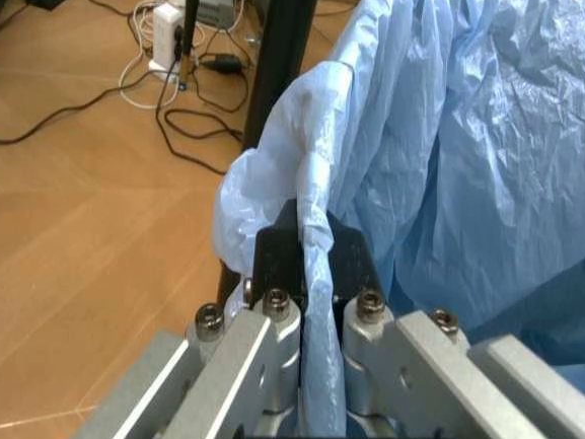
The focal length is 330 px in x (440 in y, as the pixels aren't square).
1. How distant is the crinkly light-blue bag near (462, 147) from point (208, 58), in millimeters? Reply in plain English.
From point (208, 58) to the crinkly light-blue bag near (462, 147) it is 1208 millimetres.
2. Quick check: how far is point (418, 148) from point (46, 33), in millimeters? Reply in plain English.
The estimated distance from point (46, 33) to point (418, 148) is 1340 millimetres.
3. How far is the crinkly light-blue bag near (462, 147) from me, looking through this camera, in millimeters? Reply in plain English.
The crinkly light-blue bag near (462, 147) is at a depth of 170 millimetres.
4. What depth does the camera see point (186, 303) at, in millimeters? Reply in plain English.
Relative to the camera, point (186, 303) sits at a depth of 664 millimetres.
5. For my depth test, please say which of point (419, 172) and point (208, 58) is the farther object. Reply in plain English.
Seen from the camera, of point (419, 172) and point (208, 58) the further one is point (208, 58).
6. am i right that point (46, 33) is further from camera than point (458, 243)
yes
